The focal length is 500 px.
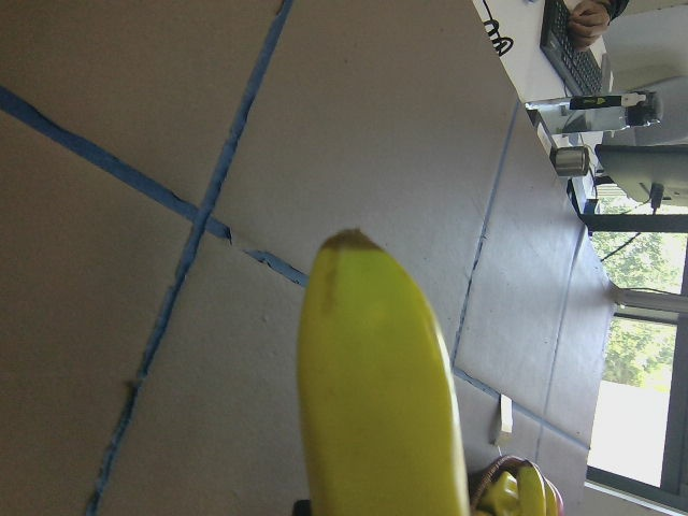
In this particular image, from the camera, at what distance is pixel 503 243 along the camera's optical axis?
28.30 inches

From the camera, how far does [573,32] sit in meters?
1.149

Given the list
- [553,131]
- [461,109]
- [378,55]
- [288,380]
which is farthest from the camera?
[553,131]

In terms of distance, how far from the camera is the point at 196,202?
32.6cm

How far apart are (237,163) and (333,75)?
13.0 centimetres

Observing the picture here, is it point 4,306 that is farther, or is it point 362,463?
point 4,306

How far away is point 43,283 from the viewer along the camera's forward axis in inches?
10.23

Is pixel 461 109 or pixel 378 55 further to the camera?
pixel 461 109

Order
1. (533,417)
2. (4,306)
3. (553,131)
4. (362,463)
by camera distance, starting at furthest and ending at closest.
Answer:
(553,131)
(533,417)
(4,306)
(362,463)

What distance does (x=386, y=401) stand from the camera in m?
0.108

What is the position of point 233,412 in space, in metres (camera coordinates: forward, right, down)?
(0.363, -0.080, 0.110)

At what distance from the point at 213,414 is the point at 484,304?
44.2 cm

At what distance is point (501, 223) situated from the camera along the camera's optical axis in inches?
27.96

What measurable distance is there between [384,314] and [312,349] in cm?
1.9

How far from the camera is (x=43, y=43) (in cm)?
25.1

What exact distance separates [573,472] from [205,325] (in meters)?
1.069

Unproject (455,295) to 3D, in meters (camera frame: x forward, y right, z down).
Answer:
(0.615, 0.136, 0.042)

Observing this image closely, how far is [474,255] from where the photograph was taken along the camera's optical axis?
2.133 feet

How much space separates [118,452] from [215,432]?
70 mm

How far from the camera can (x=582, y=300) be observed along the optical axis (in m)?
1.066

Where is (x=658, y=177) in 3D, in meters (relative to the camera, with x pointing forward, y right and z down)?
(1.010, 0.636, -0.168)

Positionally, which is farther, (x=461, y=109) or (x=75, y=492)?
(x=461, y=109)

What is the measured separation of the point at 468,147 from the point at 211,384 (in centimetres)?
42.6
